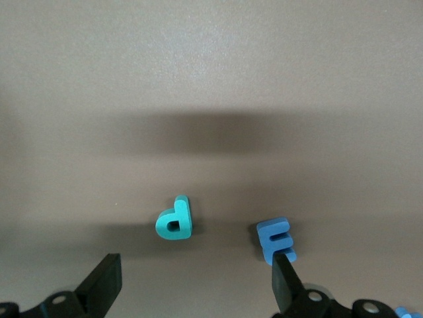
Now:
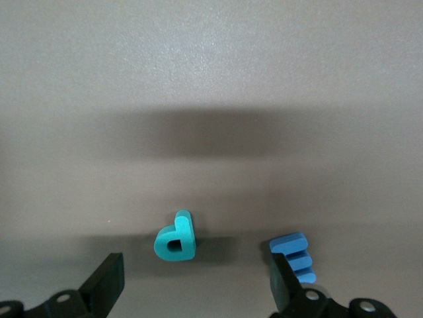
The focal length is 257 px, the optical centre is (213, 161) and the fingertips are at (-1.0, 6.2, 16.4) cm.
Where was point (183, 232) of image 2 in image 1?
[181, 214]
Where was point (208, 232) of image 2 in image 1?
[203, 214]
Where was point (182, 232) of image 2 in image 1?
[180, 214]
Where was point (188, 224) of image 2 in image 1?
[185, 207]
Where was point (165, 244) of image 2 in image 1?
[165, 224]
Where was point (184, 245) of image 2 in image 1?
[181, 225]
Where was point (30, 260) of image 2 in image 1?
[42, 243]
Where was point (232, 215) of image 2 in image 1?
[225, 200]
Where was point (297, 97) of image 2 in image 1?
[281, 99]
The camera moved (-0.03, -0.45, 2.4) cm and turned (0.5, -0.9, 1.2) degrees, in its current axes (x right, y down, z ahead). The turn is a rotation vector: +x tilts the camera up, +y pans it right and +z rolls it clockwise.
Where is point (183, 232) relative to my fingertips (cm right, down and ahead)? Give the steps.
In image 1: (181, 214)
Lens distortion: small
Corrected for the turn = (181, 214) rotated by (-0.5, 0.9, -1.2) degrees = (186, 217)
Shift in y = 217 - 232 = -15 px
Pixels from centre = 217 - 161 = 56 px
Depth = (focal length * move down - pixels from centre * move ahead) / shift = (257 * (-0.45) - 56 * 2.4) / (-15) = (-115.65 - 134.4) / (-15) = -250.05 / (-15) = 16.7 cm
Right of the camera = (x - centre x) * depth / focal length = (183 - 213) * 16.7 / 257 = -1.9 cm
Down from the camera = (y - centre y) * depth / focal length = (232 - 161) * 16.7 / 257 = 4.6 cm
Offset = (right, down, depth) - fingertips = (-1.9, 4.6, 16.7) - (-1.0, 6.2, 16.4) = (-0.9, -1.6, 0.3) cm
Between the fingers? maybe
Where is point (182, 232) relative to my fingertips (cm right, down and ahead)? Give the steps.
In image 1: (180, 214)
Lens distortion: small
Corrected for the turn = (180, 214) rotated by (-0.5, 0.9, -1.2) degrees = (185, 217)
Shift in y = 217 - 232 = -15 px
Pixels from centre = 217 - 161 = 56 px
Depth = (focal length * move down - pixels from centre * move ahead) / shift = (257 * (-0.45) - 56 * 2.4) / (-15) = (-115.65 - 134.4) / (-15) = -250.05 / (-15) = 16.7 cm
Right of the camera = (x - centre x) * depth / focal length = (182 - 213) * 16.7 / 257 = -2.0 cm
Down from the camera = (y - centre y) * depth / focal length = (232 - 161) * 16.7 / 257 = 4.6 cm
Offset = (right, down, depth) - fingertips = (-2.0, 4.6, 16.7) - (-1.0, 6.2, 16.4) = (-1.0, -1.6, 0.3) cm
Between the fingers? maybe
